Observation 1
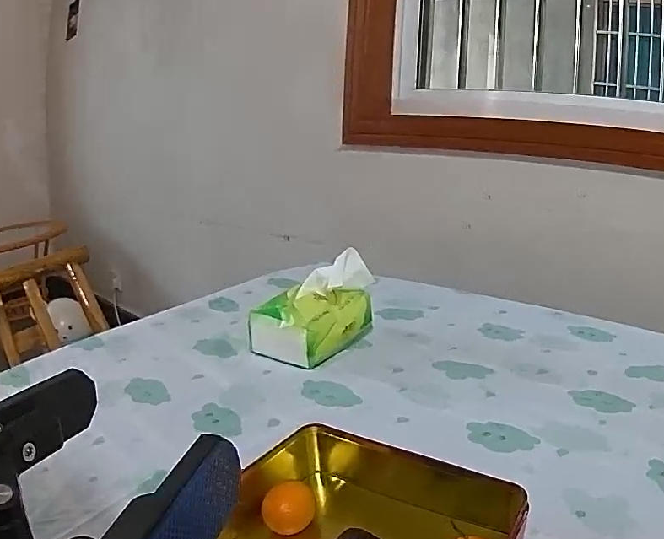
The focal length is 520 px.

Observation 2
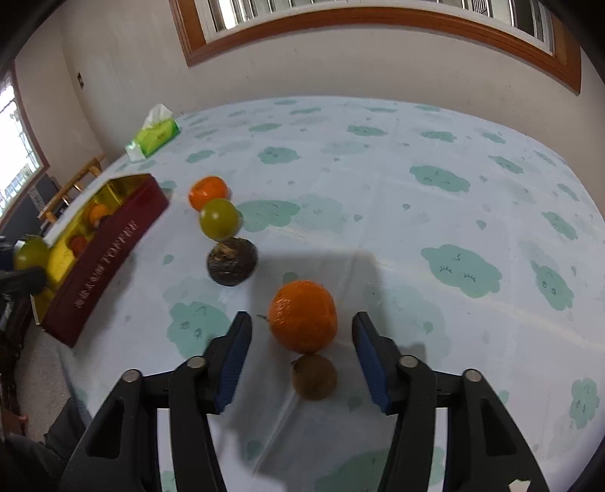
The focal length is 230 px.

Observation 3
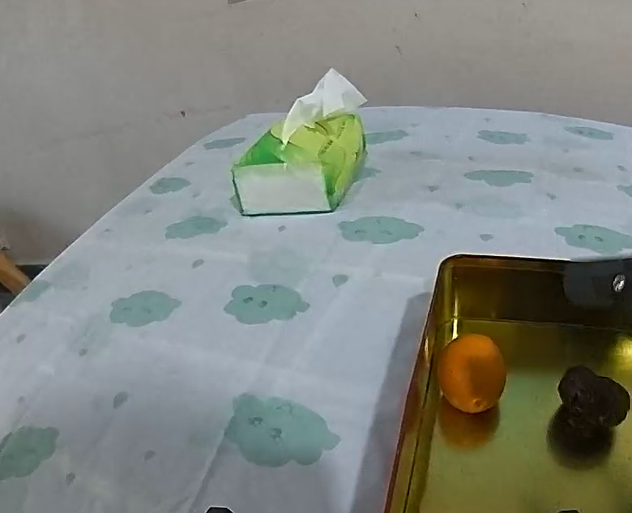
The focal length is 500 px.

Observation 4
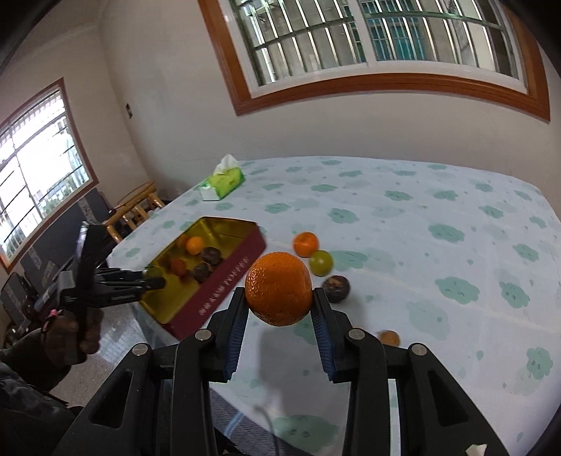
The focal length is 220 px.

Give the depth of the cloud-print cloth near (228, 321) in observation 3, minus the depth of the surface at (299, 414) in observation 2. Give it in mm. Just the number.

235

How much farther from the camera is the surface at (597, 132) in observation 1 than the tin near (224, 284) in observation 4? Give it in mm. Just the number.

474

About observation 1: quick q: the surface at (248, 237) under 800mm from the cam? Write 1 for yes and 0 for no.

0

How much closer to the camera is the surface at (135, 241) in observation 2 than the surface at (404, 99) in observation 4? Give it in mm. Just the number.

332

